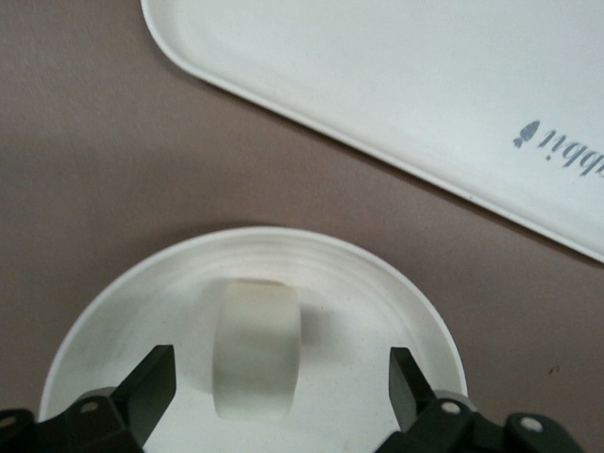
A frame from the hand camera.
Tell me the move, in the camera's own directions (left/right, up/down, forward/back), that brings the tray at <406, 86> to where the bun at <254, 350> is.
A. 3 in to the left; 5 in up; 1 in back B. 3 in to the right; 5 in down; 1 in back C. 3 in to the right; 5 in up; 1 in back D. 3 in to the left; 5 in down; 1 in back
D. 3 in to the left; 5 in down; 1 in back

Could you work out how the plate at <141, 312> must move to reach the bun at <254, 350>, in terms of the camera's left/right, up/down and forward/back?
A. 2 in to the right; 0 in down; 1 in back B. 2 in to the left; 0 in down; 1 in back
A. 2 in to the right; 0 in down; 1 in back

